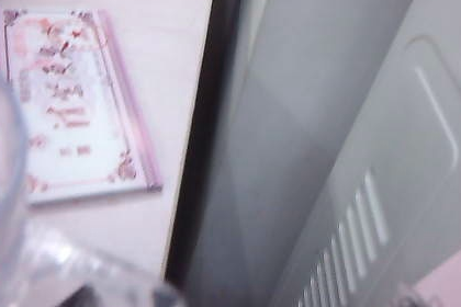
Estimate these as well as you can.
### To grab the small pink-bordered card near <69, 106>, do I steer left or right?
Left

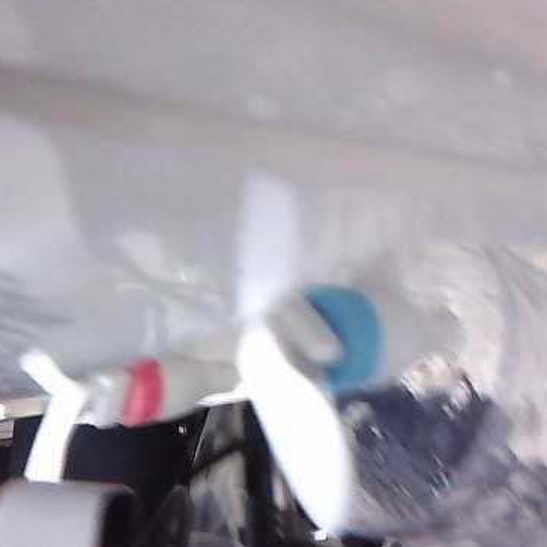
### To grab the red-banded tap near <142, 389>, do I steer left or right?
Left

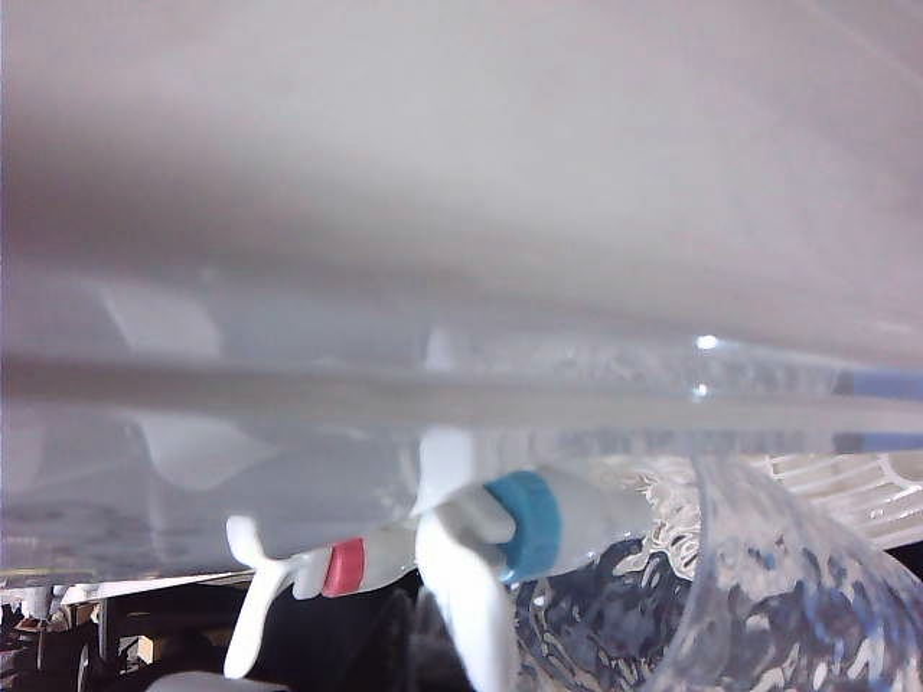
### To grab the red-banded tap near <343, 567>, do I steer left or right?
Left

